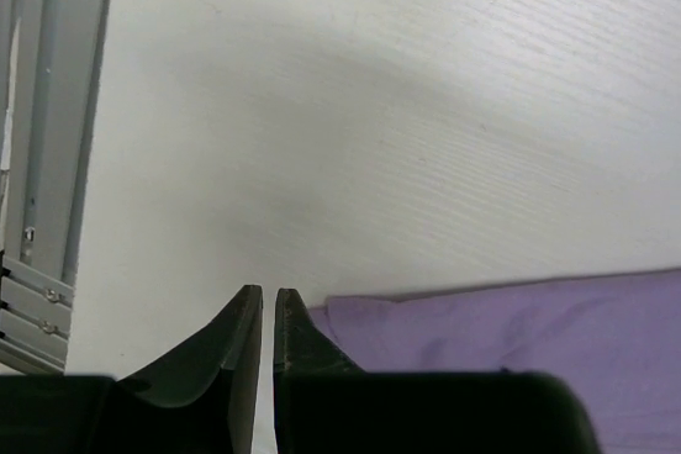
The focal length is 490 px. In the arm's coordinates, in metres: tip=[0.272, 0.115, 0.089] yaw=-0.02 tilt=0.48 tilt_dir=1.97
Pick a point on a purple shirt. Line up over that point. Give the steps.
Purple shirt: pixel (517, 325)
Going straight down, the gripper lands at: (312, 204)
Error right in the image ≈ 0.097 m
Error up in the image ≈ -0.051 m
Image right, in the arm's axes = (cos(yaw), sin(yaw)) = (cos(-0.02), sin(-0.02)) = (1.000, -0.020)
Image up, in the arm's axes = (-sin(yaw), cos(yaw)) = (0.020, 1.000)
Move = error right · image right + error up · image up = 0.097 · (1.000, -0.020) + (-0.051) · (0.020, 1.000) = (0.096, -0.053) m
Goal = tip + move = (0.272, 0.115) + (0.096, -0.053) = (0.368, 0.062) m
Distance to move = √(0.096² + (-0.053)²) = 0.110 m
Lined up before the move (within 0.02 m)? 0.110 ≥ 0.02, so no
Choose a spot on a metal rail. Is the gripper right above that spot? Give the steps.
Metal rail: pixel (16, 191)
Going straight down, the gripper lands at: (312, 204)
Error right in the image ≈ -0.179 m
Error up in the image ≈ -0.015 m, ignoring height (the point only appears above the landing spot because of the viewpoint)
Image right, in the arm's axes = (cos(yaw), sin(yaw)) = (cos(-0.02), sin(-0.02)) = (1.000, -0.020)
Image up, in the arm's axes = (-sin(yaw), cos(yaw)) = (0.020, 1.000)
Move = error right · image right + error up · image up = -0.179 · (1.000, -0.020) + (-0.015) · (0.020, 1.000) = (-0.179, -0.011) m
Goal = tip + move = (0.272, 0.115) + (-0.179, -0.011) = (0.093, 0.104) m
Distance to move = √((-0.179)² + (-0.011)²) = 0.179 m
Lined up (within 0.02 m)? 0.179 ≥ 0.02, so no
